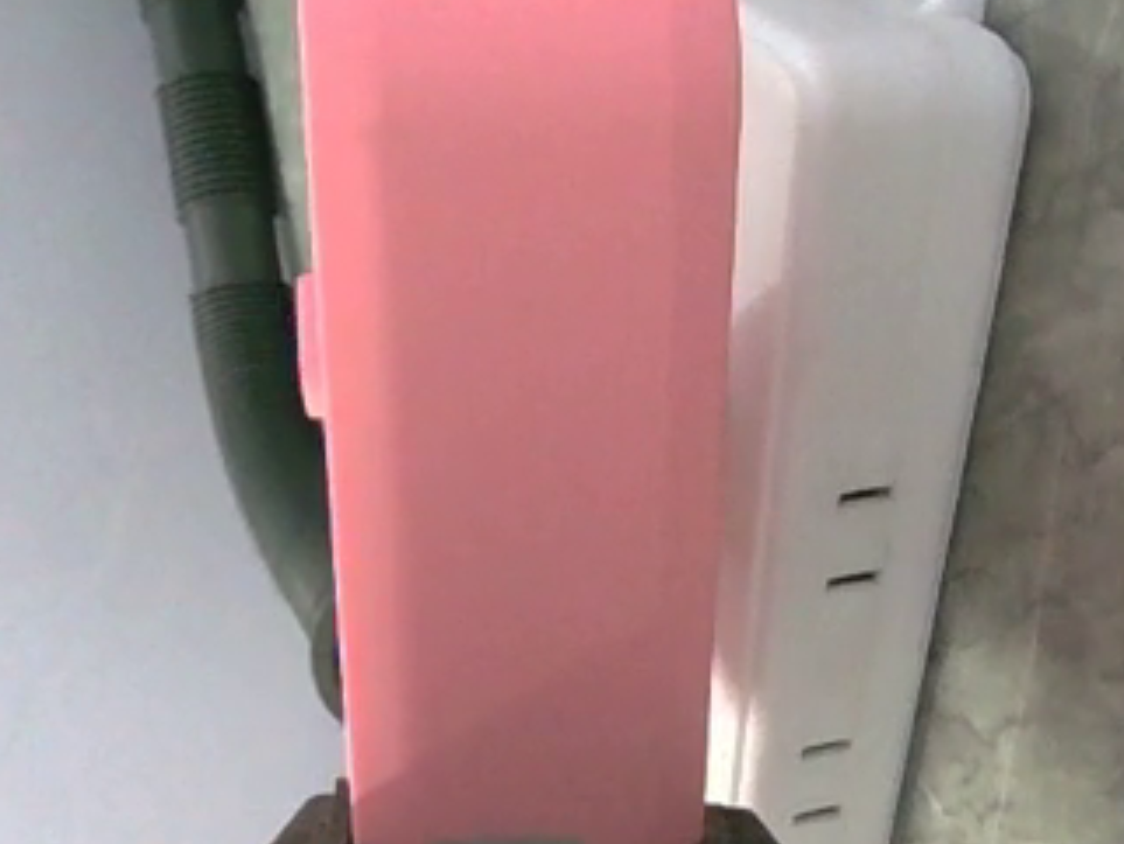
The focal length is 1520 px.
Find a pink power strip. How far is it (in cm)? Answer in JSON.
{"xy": [516, 22], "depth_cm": 10.1}
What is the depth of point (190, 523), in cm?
78.4
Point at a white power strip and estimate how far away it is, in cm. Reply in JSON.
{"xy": [877, 89], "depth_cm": 16.5}
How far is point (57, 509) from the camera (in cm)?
76.2
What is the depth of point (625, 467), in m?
0.114
